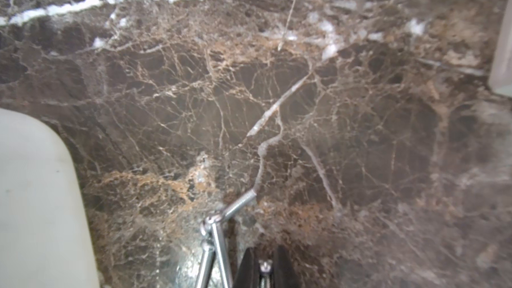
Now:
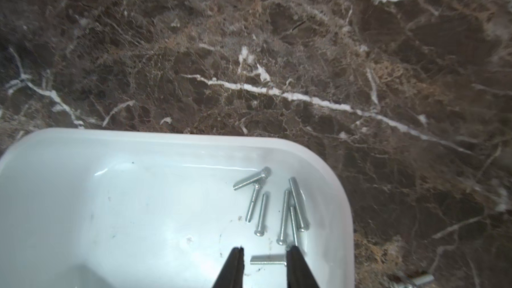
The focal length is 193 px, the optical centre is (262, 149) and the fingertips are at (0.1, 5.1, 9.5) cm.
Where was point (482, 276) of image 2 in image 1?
[326, 162]
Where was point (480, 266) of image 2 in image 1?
[322, 149]
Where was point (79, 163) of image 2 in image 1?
out of view
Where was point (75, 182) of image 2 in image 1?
out of view
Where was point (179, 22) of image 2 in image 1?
out of view
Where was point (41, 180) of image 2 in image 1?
out of view
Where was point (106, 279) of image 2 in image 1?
out of view
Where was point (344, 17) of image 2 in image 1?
out of view
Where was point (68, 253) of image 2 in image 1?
out of view
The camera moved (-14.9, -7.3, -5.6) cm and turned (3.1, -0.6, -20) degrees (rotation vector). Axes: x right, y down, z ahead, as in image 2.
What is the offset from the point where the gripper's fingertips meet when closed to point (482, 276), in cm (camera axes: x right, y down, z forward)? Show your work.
Match in image 1: (326, 162)
Lens distortion: small
Corrected for the turn = (326, 162) rotated by (-3.1, 0.6, 20) degrees = (319, 194)
Disparity in x = 319 − 482 = -163 px
Pixels from centre = 319 − 262 = 57 px
Depth = (focal length × move right − pixels from centre × move ahead) ÷ disparity = (193 × (-14.9) − 57 × (-5.6)) ÷ (-163) = (-2875.7 − (-319.2)) ÷ (-163) = -2556.5 ÷ (-163) = 15.7 cm
Right of the camera ≈ 18.0 cm
Down from the camera ≈ 9.7 cm
Offset = (right, down, depth) − fingertips = (18.0, 9.7, 15.7) − (0.1, 5.1, 9.5) = (17.9, 4.6, 6.2) cm
Between the fingers? no
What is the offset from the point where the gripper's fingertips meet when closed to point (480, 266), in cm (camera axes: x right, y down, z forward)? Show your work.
Match in image 1: (322, 149)
Lens distortion: small
Corrected for the turn = (322, 149) rotated by (-3.1, 0.6, 20) degrees = (319, 180)
Disparity in x = 319 − 480 = -161 px
Pixels from centre = 319 − 262 = 57 px
Depth = (focal length × move right − pixels from centre × move ahead) ÷ disparity = (193 × (-14.9) − 57 × (-5.6)) ÷ (-161) = (-2875.7 − (-319.2)) ÷ (-161) = -2556.5 ÷ (-161) = 15.9 cm
Right of the camera ≈ 18.1 cm
Down from the camera ≈ 9.1 cm
Offset = (right, down, depth) − fingertips = (18.1, 9.1, 15.9) − (0.1, 5.1, 9.5) = (18.0, 4.0, 6.4) cm
Between the fingers? no
